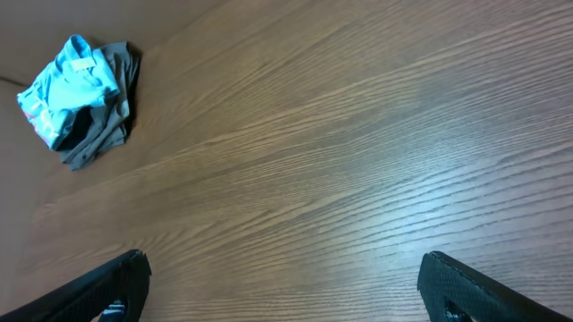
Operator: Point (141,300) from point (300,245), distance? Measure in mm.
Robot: My estimate is 326 mm.
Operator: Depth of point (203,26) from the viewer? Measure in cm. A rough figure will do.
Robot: It's 71 cm away.
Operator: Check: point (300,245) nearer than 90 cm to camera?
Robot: Yep
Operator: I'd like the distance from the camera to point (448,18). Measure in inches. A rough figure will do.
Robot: Somewhere near 16 in.
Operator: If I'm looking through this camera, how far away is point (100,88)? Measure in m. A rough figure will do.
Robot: It's 0.67 m away.
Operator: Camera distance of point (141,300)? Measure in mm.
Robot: I'd say 91 mm.
